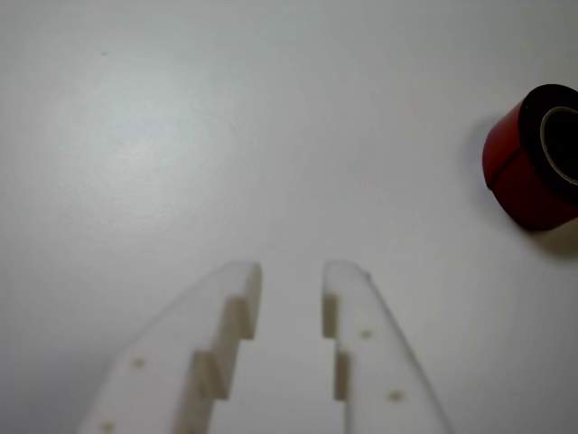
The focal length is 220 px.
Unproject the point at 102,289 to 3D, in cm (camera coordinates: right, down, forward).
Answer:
(-17.4, 7.0, 21.4)

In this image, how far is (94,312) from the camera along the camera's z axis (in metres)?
0.210

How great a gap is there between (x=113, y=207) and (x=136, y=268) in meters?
0.068

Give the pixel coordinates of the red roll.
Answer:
(520,177)

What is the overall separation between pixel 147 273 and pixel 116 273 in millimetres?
29

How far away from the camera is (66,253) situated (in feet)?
0.717

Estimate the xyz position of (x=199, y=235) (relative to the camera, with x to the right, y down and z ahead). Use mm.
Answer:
(-86, 19, 228)

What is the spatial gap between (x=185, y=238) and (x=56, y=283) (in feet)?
0.420

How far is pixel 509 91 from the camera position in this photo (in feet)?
0.941

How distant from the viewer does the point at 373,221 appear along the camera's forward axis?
242 mm

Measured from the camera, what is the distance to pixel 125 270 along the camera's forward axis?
0.218 m

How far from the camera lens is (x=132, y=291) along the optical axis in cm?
21.5

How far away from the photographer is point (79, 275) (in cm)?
21.5

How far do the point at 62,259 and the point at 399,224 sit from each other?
13.68 inches

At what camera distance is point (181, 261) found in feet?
0.730
